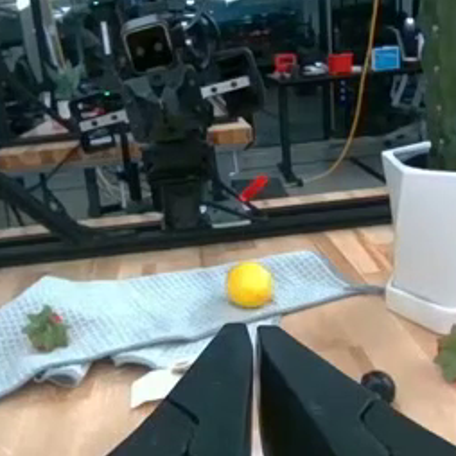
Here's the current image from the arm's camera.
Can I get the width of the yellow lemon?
4.3 cm

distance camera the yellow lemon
55.9 cm

